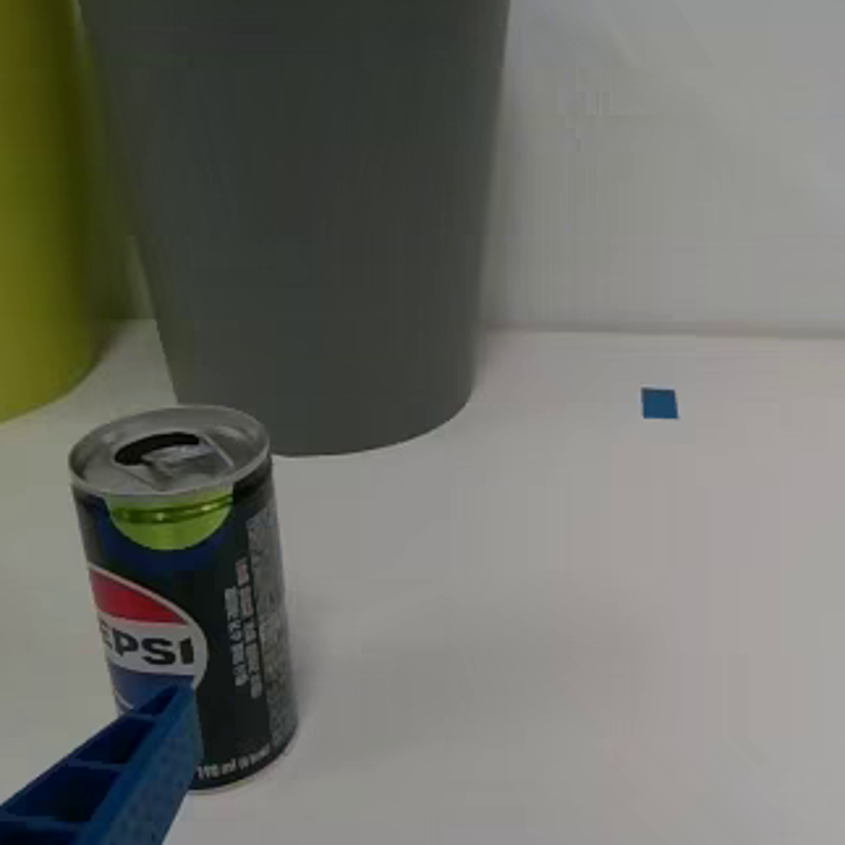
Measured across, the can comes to 49 mm.
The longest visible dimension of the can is 113 mm.
